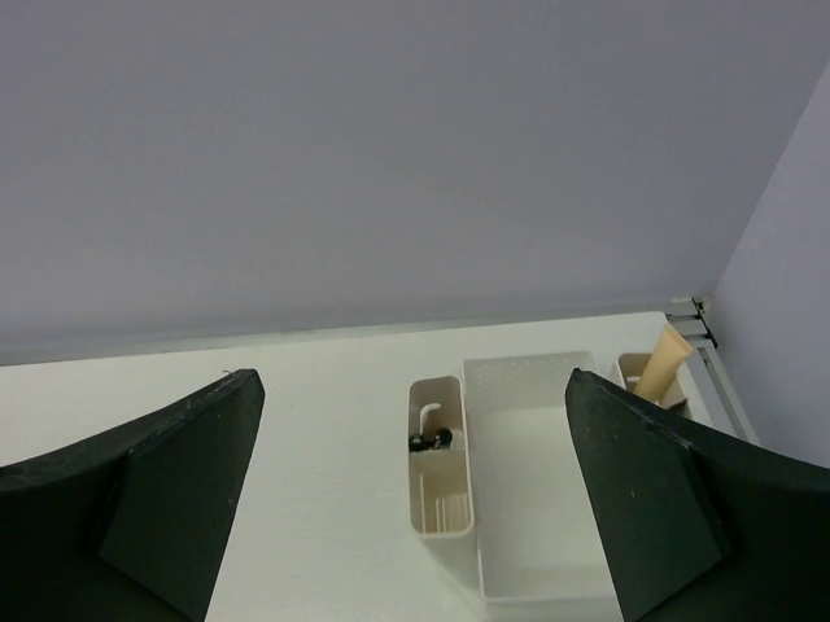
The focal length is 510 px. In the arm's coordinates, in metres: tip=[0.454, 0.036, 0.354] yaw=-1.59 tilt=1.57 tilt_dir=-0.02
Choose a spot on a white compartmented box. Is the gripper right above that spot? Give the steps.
White compartmented box: pixel (538, 375)
Spot straight below the gripper: (455, 619)
Gap right in the image ≈ 0.090 m
Gap up in the image ≈ 0.190 m
Image right, in the arm's axes = (cos(yaw), sin(yaw)) = (cos(-1.59), sin(-1.59)) = (-0.019, -1.000)
Image up, in the arm's axes = (-sin(yaw), cos(yaw)) = (1.000, -0.019)
Move = gap right × image right + gap up × image up = 0.090 × (-0.019, -1.000) + 0.190 × (1.000, -0.019) = (0.188, -0.094) m
New position = tip + move = (0.454, 0.036) + (0.188, -0.094) = (0.642, -0.058) m
Length of the move = √(0.188² + (-0.094)²) = 0.210 m
Lined up (within 0.02 m)? 0.210 ≥ 0.02, so no
